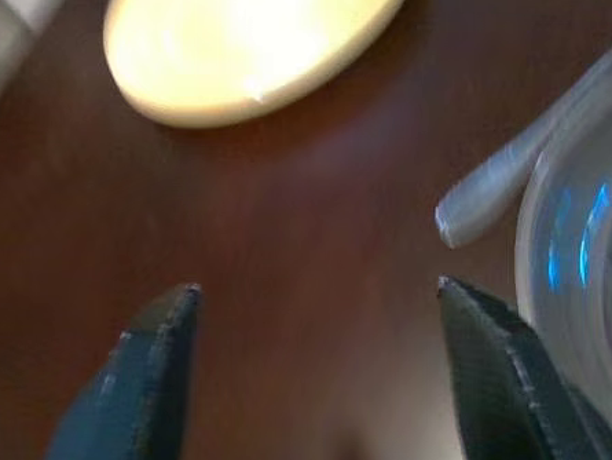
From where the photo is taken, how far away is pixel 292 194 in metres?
0.264

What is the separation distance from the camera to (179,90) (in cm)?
31.5

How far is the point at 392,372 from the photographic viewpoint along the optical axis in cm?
20.8

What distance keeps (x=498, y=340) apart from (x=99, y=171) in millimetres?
298

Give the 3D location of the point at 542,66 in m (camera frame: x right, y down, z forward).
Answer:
(0.096, -0.067, 0.232)

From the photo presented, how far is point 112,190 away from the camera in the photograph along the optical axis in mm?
320

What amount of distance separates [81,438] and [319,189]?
0.658 ft

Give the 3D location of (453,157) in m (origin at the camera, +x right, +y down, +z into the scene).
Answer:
(0.060, -0.030, 0.232)

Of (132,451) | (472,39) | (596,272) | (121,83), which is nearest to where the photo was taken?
(132,451)

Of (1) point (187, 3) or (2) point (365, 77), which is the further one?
(1) point (187, 3)

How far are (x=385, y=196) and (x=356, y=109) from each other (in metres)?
0.054

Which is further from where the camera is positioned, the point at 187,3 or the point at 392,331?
the point at 187,3

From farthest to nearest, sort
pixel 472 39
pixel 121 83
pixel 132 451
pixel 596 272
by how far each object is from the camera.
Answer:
pixel 121 83 > pixel 472 39 > pixel 596 272 > pixel 132 451

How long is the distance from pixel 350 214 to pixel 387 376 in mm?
73

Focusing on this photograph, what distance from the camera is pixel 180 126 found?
316 millimetres

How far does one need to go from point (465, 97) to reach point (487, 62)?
0.020 meters

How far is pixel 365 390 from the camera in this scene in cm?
21.0

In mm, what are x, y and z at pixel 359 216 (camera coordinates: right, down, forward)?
(23, -6, 243)

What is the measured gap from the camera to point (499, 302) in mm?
94

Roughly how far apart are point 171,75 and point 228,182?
0.299 ft

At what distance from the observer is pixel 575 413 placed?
0.072 m

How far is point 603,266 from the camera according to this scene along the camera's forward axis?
174 millimetres

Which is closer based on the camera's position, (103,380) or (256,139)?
(103,380)
